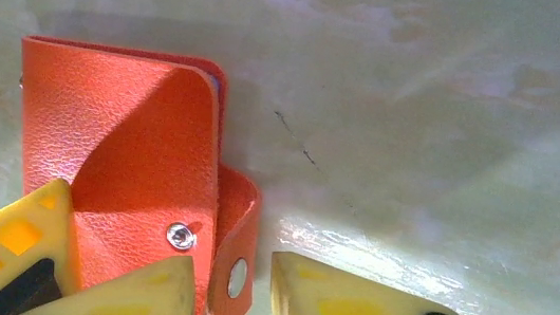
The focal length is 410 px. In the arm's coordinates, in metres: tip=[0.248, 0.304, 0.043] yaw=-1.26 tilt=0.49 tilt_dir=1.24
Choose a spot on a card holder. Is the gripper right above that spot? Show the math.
Card holder: at (122, 139)
Where the gripper would land: (271, 222)
Error right in the image ~ -0.039 m
Error up in the image ~ 0.026 m
Image right, in the arm's axes = (cos(yaw), sin(yaw)) = (cos(-1.26), sin(-1.26)) = (0.306, -0.952)
Image up, in the arm's axes = (-sin(yaw), cos(yaw)) = (0.952, 0.306)
Move = error right * image right + error up * image up = -0.039 * (0.306, -0.952) + 0.026 * (0.952, 0.306) = (0.013, 0.045) m
Target = tip + move = (0.248, 0.304) + (0.013, 0.045) = (0.261, 0.349) m
Length of the move = sqrt(0.013**2 + 0.045**2) = 0.047 m
Lined up (within 0.02 m)? 0.047 >= 0.02, so no
